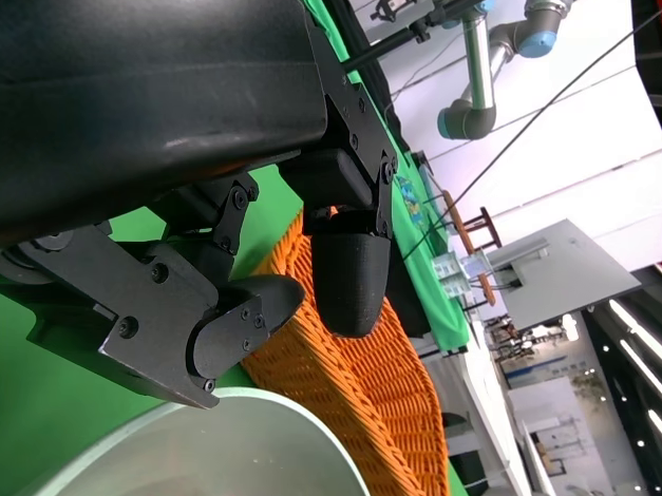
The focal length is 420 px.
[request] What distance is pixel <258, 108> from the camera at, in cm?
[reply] 7.7
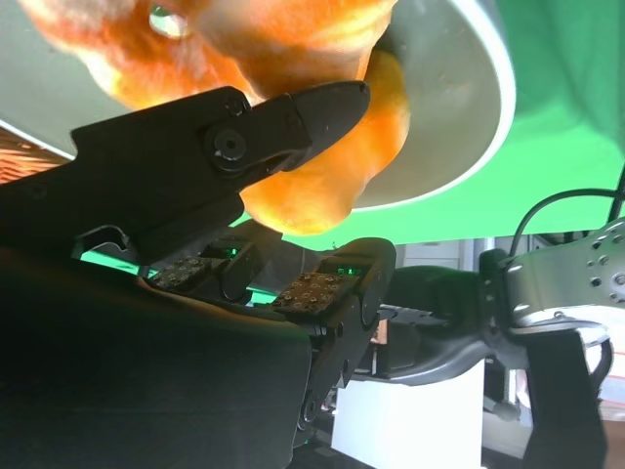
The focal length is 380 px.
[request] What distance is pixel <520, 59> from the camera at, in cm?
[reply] 22.0
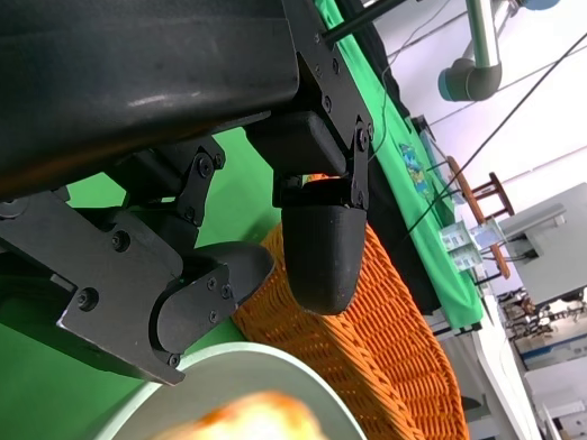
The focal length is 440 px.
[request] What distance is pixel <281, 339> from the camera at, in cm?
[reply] 31.4
